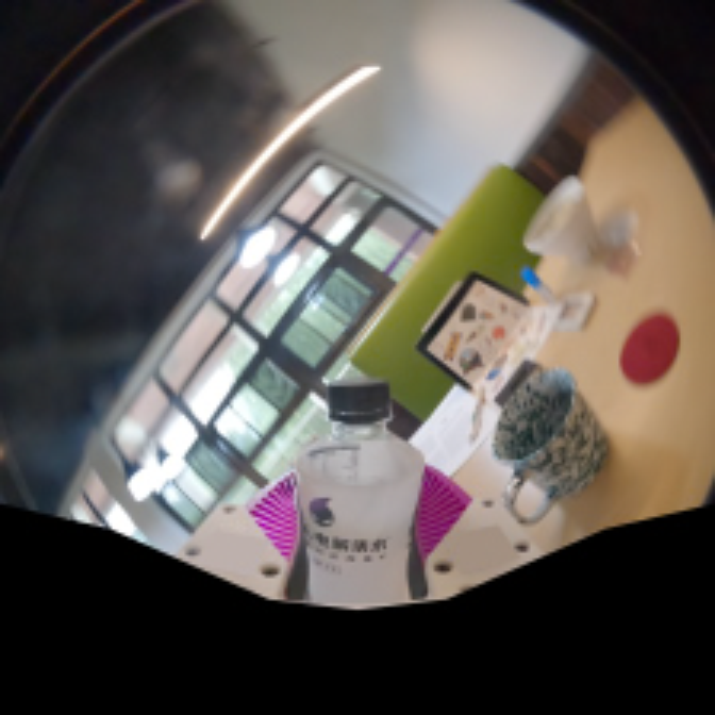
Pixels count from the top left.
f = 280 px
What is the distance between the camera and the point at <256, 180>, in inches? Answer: About 103.9 in from the camera.
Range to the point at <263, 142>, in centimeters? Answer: Close to 216.1 cm.
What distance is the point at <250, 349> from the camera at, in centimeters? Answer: Maybe 296.5 cm.
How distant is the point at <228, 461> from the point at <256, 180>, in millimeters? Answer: Roughly 3336 mm in a straight line.
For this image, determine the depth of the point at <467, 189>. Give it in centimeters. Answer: It's about 190.7 cm away.
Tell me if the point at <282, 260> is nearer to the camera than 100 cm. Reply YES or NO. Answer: NO
